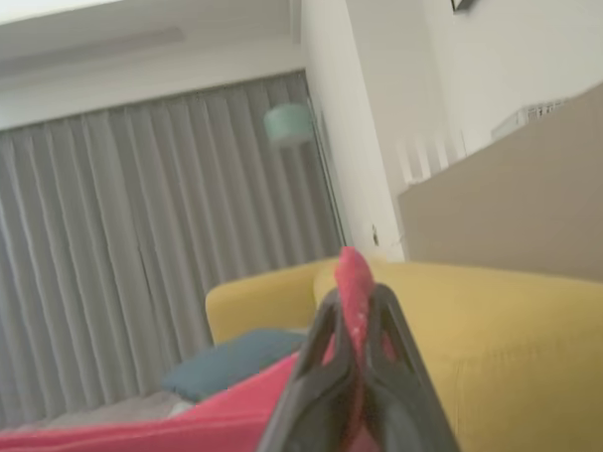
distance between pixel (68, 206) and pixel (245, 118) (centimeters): 144
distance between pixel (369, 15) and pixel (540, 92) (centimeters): 86
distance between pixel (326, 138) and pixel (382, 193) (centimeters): 165
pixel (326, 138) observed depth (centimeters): 345
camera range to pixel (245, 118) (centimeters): 385
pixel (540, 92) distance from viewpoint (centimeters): 114
